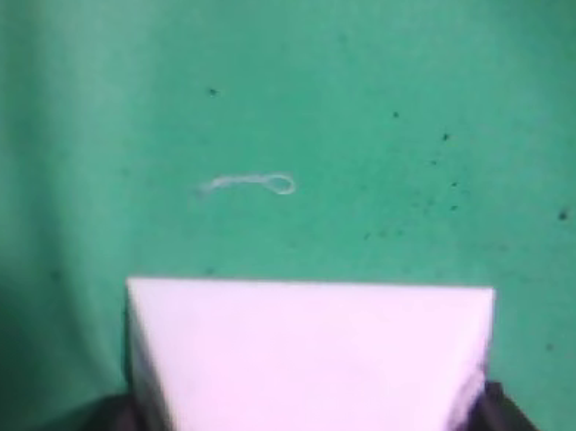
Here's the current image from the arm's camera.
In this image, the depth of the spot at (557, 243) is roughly 4.6 in.
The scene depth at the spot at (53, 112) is 4.6 in.
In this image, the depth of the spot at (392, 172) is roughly 4.6 in.
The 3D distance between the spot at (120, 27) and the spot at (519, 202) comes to 2.7 in.
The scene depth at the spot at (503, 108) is 4.5 in.
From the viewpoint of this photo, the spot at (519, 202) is 4.6 in away.
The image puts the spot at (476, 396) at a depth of 4.4 in.
